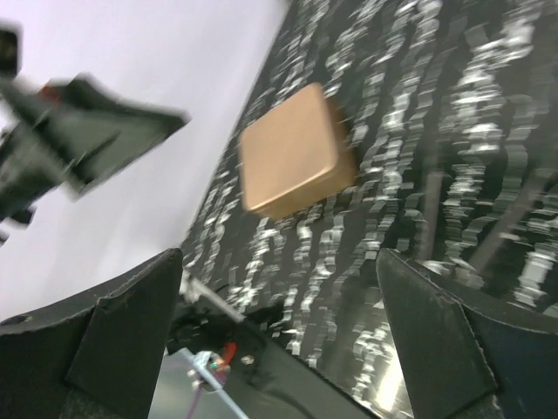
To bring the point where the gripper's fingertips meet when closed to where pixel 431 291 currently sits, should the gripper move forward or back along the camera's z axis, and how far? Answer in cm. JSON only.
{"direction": "back", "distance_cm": 5.3}

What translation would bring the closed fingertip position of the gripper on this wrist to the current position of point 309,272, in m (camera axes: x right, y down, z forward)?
(0.044, 0.075, 0.396)

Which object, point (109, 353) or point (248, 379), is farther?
point (248, 379)

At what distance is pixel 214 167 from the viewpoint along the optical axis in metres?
0.821

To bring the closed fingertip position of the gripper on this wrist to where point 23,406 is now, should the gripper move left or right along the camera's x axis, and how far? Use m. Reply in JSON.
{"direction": "left", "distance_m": 0.046}

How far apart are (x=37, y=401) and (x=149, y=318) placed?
1.90 inches

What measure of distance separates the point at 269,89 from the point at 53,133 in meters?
0.567

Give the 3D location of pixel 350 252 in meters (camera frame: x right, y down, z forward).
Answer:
(0.102, 0.059, 0.509)

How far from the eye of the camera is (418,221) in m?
0.459

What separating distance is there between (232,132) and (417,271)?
0.755m

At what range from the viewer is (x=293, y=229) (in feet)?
1.955

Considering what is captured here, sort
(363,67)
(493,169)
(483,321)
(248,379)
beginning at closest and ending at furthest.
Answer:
(483,321)
(493,169)
(248,379)
(363,67)

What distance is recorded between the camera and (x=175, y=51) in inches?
28.91

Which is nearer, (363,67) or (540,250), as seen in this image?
(540,250)

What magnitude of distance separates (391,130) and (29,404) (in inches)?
21.33

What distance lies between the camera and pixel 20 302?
26.05 inches

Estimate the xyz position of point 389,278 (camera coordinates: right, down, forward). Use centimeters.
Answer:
(4.2, 2.5, 13.4)

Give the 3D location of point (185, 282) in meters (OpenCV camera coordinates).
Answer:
(-0.212, 0.151, 0.744)

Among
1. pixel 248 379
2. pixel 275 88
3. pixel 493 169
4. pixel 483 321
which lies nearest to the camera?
pixel 483 321

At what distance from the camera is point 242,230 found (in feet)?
2.220

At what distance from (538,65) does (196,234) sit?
66.6cm

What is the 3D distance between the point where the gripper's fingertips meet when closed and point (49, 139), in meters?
0.233

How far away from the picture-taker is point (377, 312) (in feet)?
1.494

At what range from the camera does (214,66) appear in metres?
0.803

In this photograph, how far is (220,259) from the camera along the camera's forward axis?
695 millimetres

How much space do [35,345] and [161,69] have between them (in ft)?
2.531
